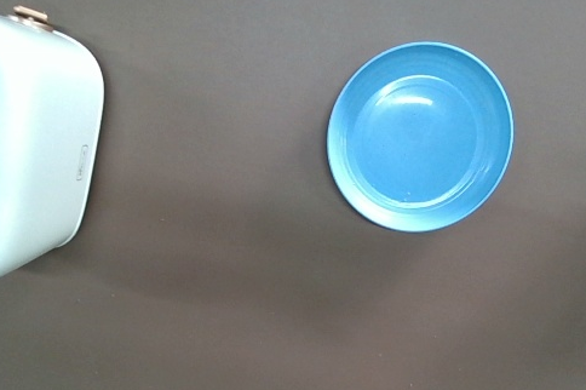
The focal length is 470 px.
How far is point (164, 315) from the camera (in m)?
0.580
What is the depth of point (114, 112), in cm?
51.1
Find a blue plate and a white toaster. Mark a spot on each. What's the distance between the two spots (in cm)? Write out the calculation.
Blue plate: at (419, 138), depth ≈ 51.8 cm
White toaster: at (5, 92), depth ≈ 35.1 cm
Gap in the image plane ≈ 35.5 cm
Depth gap = 51.8 − 35.1 = 16.7 cm
Straight-line distance = √(gap in the image plane² + depth gap²) = √(35.5² + 16.7²) = 39.2 cm
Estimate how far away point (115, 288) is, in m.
0.569
